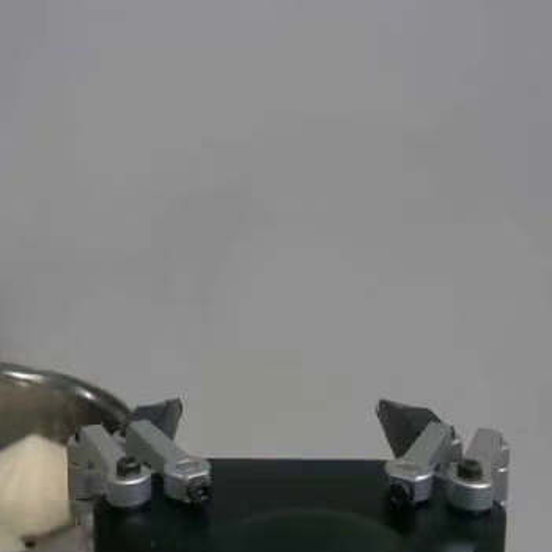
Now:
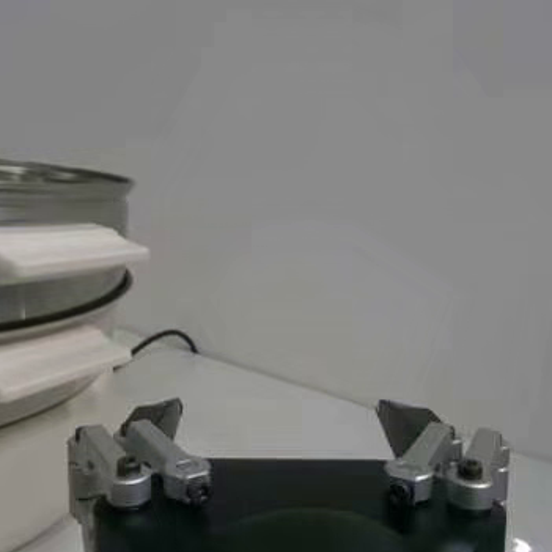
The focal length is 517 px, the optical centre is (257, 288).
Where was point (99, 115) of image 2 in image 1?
[160, 277]
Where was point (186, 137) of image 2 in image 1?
[243, 315]
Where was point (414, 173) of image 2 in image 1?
[500, 408]
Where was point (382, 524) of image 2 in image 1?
on the gripper
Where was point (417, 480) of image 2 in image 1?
on the gripper
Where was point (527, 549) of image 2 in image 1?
out of view
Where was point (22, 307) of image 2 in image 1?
out of view
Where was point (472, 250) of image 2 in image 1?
out of view
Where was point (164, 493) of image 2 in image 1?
on the gripper
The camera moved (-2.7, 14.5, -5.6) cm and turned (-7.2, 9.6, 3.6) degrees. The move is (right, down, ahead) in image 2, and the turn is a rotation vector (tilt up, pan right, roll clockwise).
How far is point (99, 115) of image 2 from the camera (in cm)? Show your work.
Same point in image 1: (160, 277)
Lens distortion: small
Without the rotation = (160, 277) rotated by (7.2, -9.6, -3.6) degrees = (62, 219)
Parallax in y = 219 - 115 = 104 px
Pixels from centre = 219 - 288 = -69 px
Depth = (focal length * move down - pixels from centre * move ahead) / parallax = (517 * 14.5 - (-69) * (-5.6)) / 104 = (7496.5 - 386.4) / 104 = 7110.1 / 104 = 68.4 cm
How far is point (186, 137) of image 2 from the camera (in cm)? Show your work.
Same point in image 1: (243, 315)
Lens distortion: small
Without the rotation = (243, 315) rotated by (7.2, -9.6, -3.6) degrees = (155, 253)
Parallax in y = 253 - 137 = 116 px
Pixels from centre = 253 - 288 = -35 px
Depth = (focal length * move down - pixels from centre * move ahead) / parallax = (517 * 14.5 - (-35) * (-5.6)) / 116 = (7496.5 - 196) / 116 = 7300.5 / 116 = 62.9 cm
